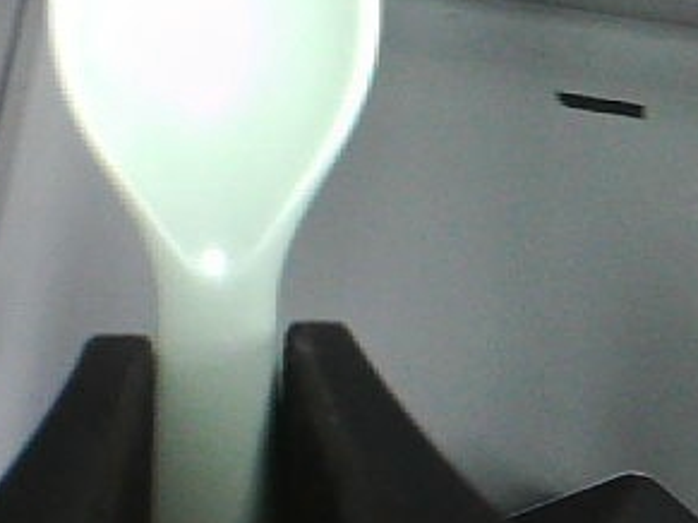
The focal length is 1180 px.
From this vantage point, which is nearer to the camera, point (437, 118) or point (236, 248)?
point (236, 248)

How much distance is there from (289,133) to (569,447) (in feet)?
3.89

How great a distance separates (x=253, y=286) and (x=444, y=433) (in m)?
1.12

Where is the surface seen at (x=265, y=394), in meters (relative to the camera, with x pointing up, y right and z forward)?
(-0.013, -0.008, 0.117)

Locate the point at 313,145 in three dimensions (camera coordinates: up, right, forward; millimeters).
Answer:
(12, -4, 119)

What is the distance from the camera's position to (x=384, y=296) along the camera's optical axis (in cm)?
128.3

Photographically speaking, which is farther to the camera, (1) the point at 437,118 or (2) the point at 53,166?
(2) the point at 53,166

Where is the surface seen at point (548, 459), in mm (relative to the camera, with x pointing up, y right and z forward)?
(-193, 195, 1256)

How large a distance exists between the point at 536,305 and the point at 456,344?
0.302ft

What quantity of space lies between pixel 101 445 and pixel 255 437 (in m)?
0.03

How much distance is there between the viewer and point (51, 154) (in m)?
1.24

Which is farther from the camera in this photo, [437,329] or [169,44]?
[437,329]

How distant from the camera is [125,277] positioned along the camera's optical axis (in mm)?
1200

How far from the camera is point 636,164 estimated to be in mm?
1033

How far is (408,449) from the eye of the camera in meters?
0.10

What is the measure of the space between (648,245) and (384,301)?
0.973 ft

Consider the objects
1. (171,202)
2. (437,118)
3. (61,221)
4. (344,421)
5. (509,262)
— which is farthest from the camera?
(509,262)

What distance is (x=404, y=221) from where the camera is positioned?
1321mm

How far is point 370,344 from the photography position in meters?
1.26

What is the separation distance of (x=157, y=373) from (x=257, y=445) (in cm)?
1.2

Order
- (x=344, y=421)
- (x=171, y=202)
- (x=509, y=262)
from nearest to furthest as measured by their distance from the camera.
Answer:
1. (x=344, y=421)
2. (x=171, y=202)
3. (x=509, y=262)

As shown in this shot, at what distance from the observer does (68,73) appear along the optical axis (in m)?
0.12

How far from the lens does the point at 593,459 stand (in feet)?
4.16
